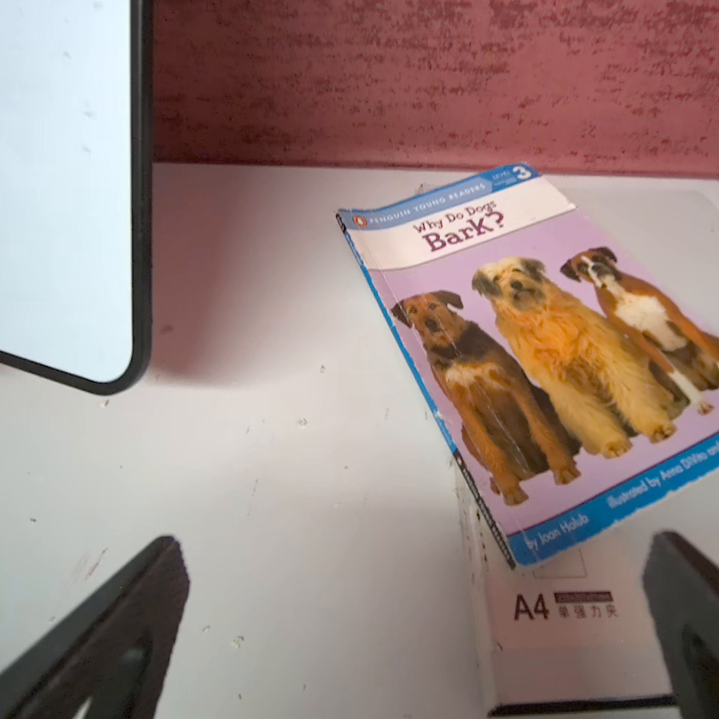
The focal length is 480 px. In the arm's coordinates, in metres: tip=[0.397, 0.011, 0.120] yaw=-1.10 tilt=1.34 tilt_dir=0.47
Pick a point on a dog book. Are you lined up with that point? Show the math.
Dog book: pixel (563, 359)
Where the gripper would land if lowered vertically: (414, 713)
Gap right in the picture ~ 0.076 m
Gap up in the picture ~ 0.126 m
Picture right, in the arm's axes = (cos(yaw), sin(yaw)) = (cos(-1.10), sin(-1.10)) = (0.454, -0.891)
Picture up, in the arm's axes = (-sin(yaw), cos(yaw)) = (0.891, 0.454)
Move = gap right * picture right + gap up * picture up = 0.076 * (0.454, -0.891) + 0.126 * (0.891, 0.454) = (0.147, -0.011) m
Goal = tip + move = (0.397, 0.011) + (0.147, -0.011) = (0.544, 0.000) m
Distance to move = sqrt(0.147**2 + (-0.011)**2) = 0.147 m
Lined up (within 0.02 m)? 0.147 >= 0.02, so no
